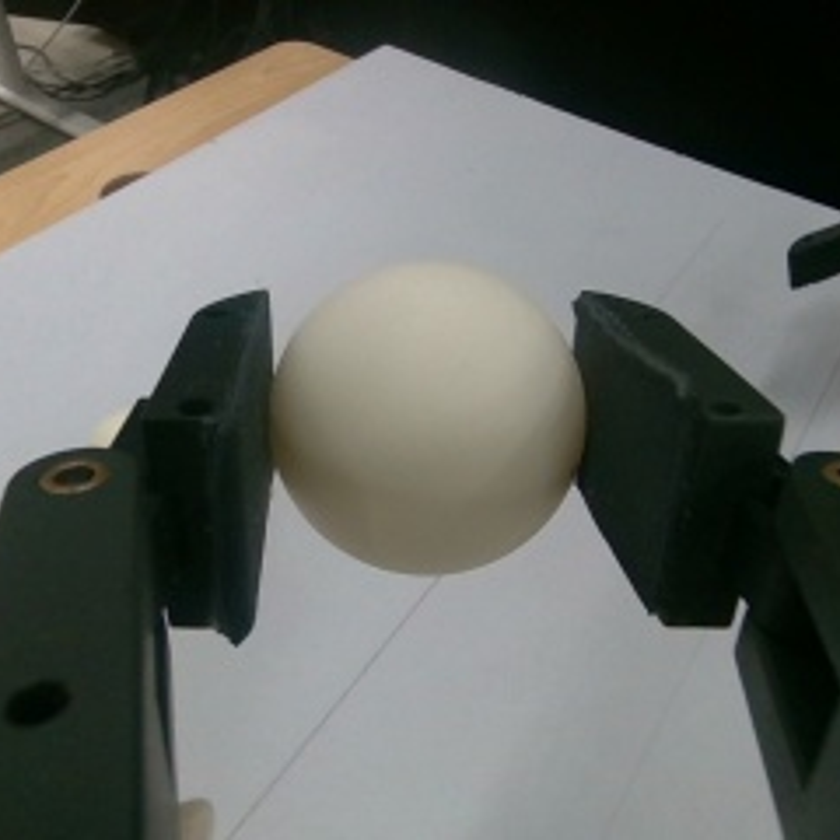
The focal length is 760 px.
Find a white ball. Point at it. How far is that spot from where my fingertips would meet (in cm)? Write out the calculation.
Where the fingertips would meet: pixel (407, 387), depth ≈ 10.8 cm
White ball: pixel (428, 400), depth ≈ 9.7 cm
Ahead = object depth − fingertip depth = 9.7 − 10.8 = -1.1 cm
Right of the fingertips ≈ 0.2 cm
Down from the fingertips ≈ 0.2 cm
Total distance = √(ahead² + right² + down²) = √((-1.1)² + 0.2² + 0.2²) = 1.1 cm
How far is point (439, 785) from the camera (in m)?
0.245
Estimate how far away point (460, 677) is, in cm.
27.0
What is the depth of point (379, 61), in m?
0.592
